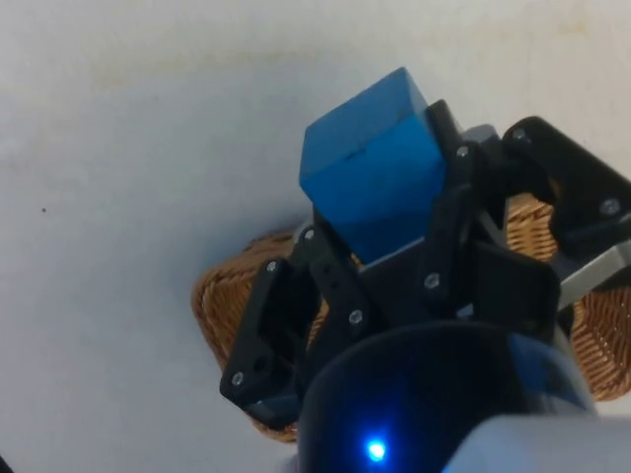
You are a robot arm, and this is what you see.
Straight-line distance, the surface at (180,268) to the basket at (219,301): 7 cm.
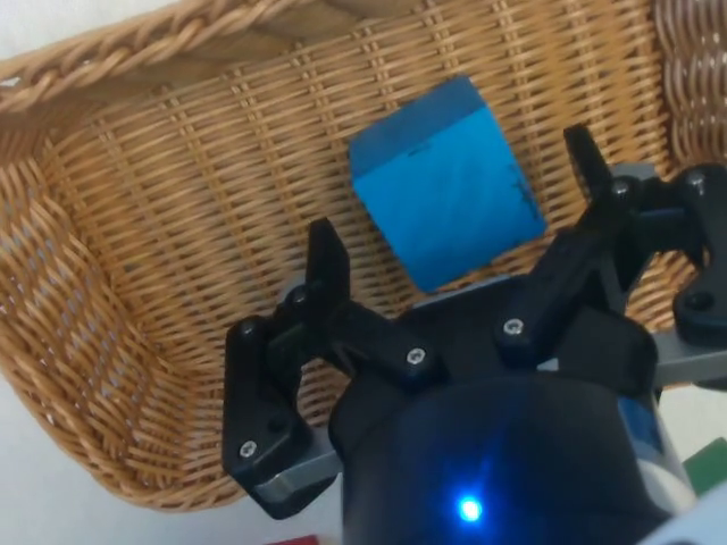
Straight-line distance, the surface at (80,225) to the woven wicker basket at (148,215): 3 cm.
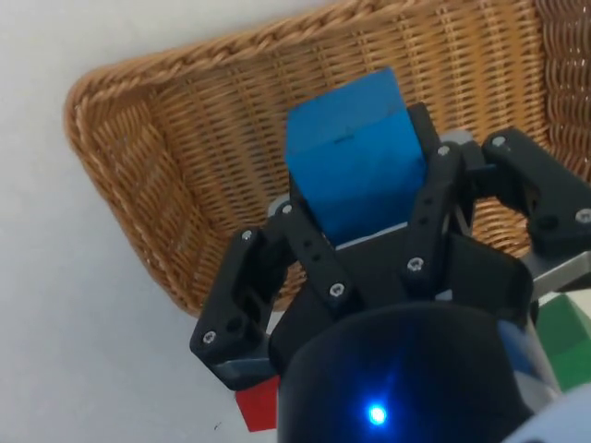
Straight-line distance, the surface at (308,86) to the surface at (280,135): 4 cm.
